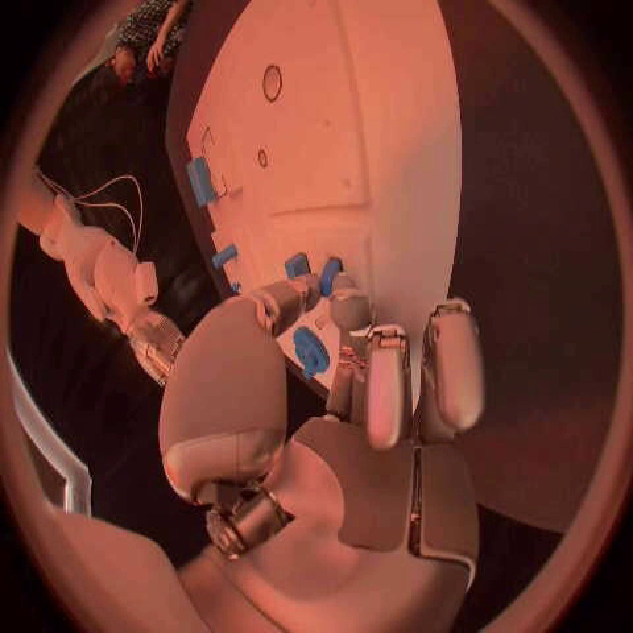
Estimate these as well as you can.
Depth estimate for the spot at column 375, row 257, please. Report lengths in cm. 11.7
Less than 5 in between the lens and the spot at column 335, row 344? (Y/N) N
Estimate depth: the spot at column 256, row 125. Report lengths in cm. 11.4
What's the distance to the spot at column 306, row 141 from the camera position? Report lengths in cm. 9.8
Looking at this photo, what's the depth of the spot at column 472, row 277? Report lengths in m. 0.087
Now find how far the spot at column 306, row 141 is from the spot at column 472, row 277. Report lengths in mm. 128
